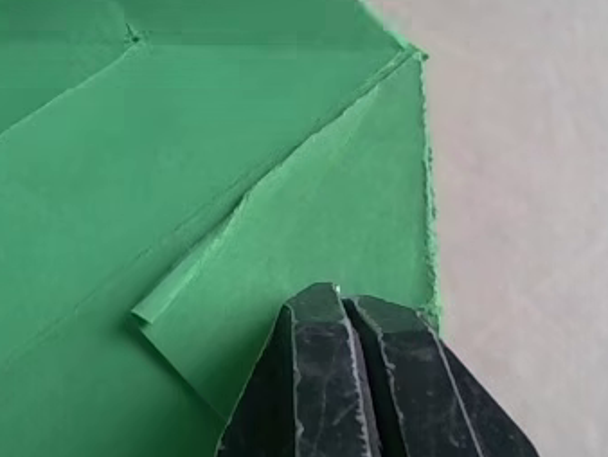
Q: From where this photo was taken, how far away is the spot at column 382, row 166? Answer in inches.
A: 4.7 in.
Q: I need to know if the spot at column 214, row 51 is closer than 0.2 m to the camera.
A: Yes.
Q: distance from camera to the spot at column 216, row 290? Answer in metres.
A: 0.108 m.
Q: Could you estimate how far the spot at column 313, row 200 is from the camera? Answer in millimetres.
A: 115 mm.
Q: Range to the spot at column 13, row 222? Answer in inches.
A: 4.4 in.
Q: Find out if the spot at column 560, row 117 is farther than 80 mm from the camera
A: Yes.
